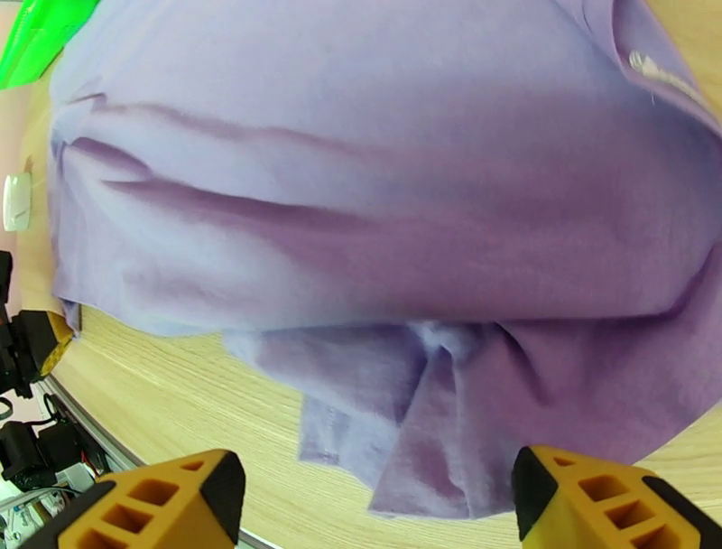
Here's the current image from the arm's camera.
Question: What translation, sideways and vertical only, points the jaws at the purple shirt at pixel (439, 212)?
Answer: right by 0.8 inches, then up by 1.8 inches

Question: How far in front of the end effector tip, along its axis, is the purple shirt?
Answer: around 2.8 inches

